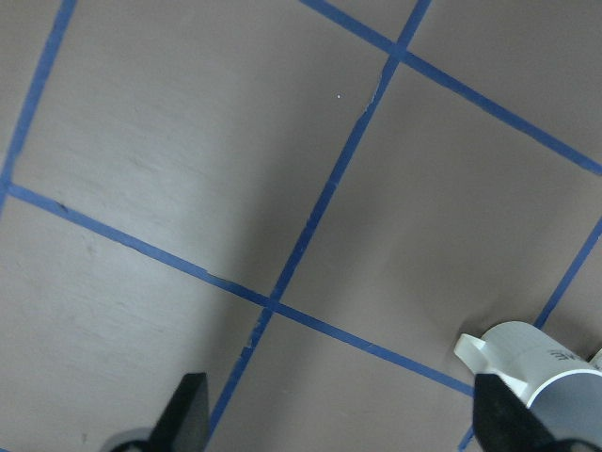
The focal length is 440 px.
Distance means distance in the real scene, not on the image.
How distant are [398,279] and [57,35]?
0.373m

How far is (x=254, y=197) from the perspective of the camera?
403 millimetres

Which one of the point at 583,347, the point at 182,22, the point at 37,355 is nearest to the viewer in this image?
the point at 182,22

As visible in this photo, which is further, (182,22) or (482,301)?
(482,301)

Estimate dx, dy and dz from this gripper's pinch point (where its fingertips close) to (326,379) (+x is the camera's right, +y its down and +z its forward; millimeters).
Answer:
(11, 95, 277)

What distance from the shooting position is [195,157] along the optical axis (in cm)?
39.3

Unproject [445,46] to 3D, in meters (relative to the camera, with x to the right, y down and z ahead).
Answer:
(0.128, -0.163, 0.393)

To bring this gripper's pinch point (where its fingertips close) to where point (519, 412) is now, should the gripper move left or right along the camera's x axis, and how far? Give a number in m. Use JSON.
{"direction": "right", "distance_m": 0.046}

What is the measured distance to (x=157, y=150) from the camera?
1.279ft

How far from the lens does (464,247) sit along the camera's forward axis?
42.6cm

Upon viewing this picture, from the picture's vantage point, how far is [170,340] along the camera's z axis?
41.9 cm

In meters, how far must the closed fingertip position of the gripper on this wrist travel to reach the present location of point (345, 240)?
0.261

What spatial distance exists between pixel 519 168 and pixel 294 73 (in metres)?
0.230

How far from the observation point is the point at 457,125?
0.406 metres

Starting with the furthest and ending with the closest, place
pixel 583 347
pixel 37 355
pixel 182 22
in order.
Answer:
pixel 583 347
pixel 37 355
pixel 182 22

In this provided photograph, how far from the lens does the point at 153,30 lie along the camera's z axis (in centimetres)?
37.3

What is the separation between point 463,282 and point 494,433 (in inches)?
12.57

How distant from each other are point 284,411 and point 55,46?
395 millimetres

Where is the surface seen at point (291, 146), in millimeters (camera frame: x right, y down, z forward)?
(-11, -74, 398)

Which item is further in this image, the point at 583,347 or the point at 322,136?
the point at 583,347

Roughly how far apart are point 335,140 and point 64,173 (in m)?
0.244

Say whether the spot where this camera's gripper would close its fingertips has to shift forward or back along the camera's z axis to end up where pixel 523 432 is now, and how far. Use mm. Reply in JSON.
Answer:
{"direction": "back", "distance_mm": 48}

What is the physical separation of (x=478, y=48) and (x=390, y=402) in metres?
0.352

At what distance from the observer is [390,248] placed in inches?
16.56

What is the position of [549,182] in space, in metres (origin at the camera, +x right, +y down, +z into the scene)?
(0.238, -0.044, 0.421)

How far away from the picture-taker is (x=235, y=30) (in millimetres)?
378
